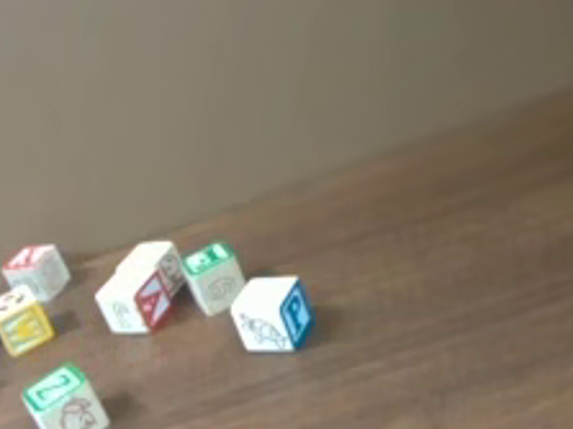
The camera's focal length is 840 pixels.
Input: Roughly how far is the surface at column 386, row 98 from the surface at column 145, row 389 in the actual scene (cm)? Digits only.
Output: 29.1
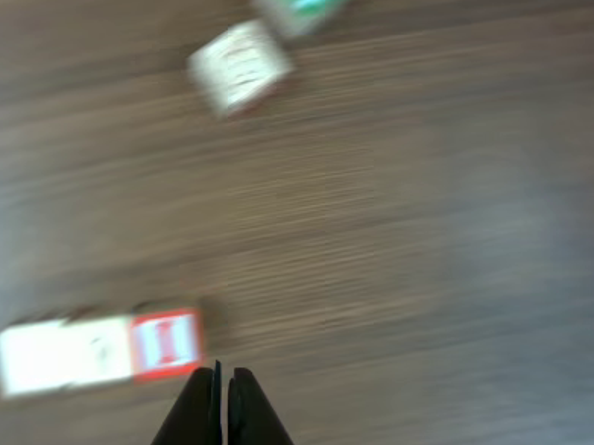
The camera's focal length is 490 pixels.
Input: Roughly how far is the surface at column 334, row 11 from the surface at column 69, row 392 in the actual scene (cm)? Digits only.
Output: 24.8
